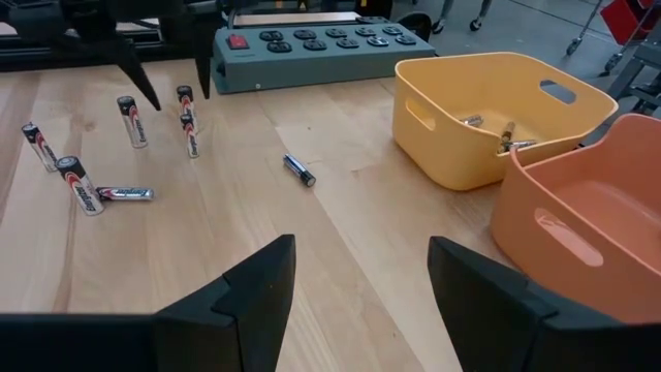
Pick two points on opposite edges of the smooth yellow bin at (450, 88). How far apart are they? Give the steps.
Actual size ≈ 21.2 cm
Edges: (392, 128), (616, 110)
Size in the image = √((616 − 392)² + (128 − 110)²) = 225 px
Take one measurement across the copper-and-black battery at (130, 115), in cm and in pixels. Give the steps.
Actual size ≈ 5.0 cm
Edges: (124, 96), (140, 147)
Size in the image = √((140 − 124)² + (147 − 96)²) = 53 px
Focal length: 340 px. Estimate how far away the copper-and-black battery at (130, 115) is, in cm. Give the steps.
Depth = focal length × actual size ÷ size in the image = 340 × 5.0 ÷ 53 = 32.1 cm
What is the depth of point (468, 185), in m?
0.311
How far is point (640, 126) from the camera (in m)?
0.309
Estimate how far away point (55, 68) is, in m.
0.420
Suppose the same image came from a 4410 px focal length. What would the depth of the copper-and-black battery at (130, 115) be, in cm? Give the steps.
Depth = focal length × actual size ÷ size in the image = 4410 × 5.0 ÷ 53 = 416.0 cm
